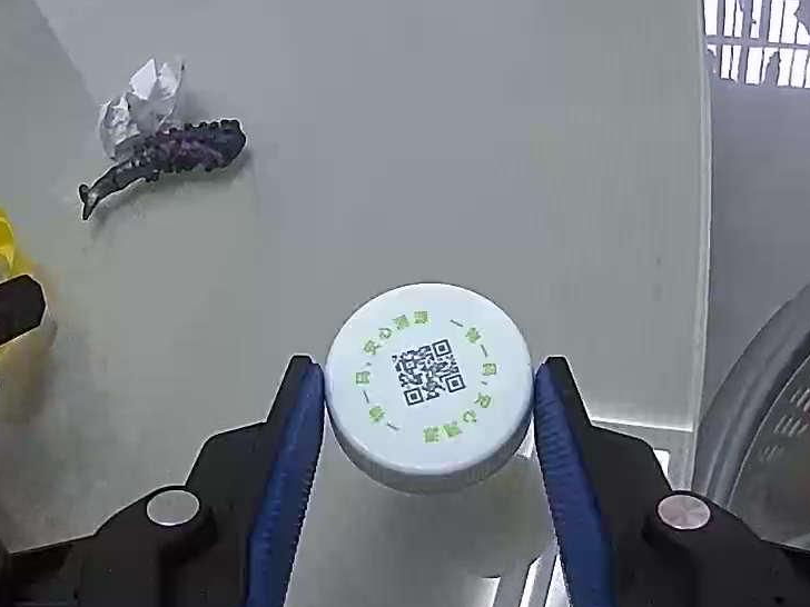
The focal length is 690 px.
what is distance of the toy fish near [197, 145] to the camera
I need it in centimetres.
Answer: ~24.5 centimetres
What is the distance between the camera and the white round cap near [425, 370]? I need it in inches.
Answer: ~4.6 inches
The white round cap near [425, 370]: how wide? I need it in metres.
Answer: ~0.035 metres
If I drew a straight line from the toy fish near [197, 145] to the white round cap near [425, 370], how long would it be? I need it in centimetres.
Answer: ~16.4 centimetres
